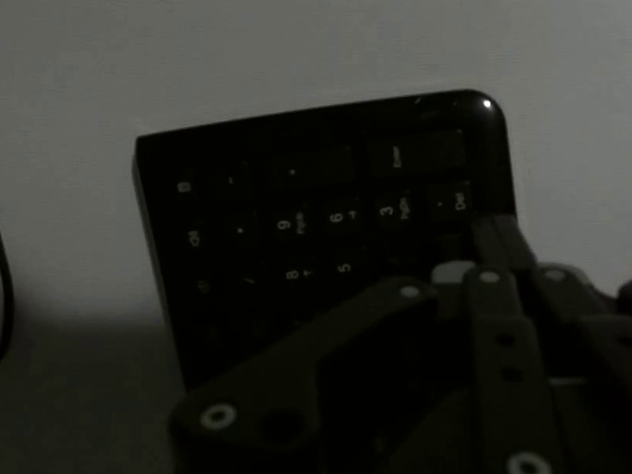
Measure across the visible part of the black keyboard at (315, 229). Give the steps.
Actual size ≈ 13.9 cm
Opposite edges: (155, 264), (511, 188)
Apparent size = √((511 - 155)² + (264 - 188)²) = 364 px
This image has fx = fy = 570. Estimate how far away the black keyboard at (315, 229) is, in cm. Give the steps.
Distance from the camera = focal length · actual size / apparent size = 570 · 13.9 / 364 = 21.8 cm
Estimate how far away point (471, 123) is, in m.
0.21
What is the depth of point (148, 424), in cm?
26.1
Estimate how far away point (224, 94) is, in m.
0.23
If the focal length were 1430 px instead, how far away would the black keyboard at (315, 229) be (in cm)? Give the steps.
Distance from the camera = focal length · actual size / apparent size = 1430 · 13.9 / 364 = 54.6 cm
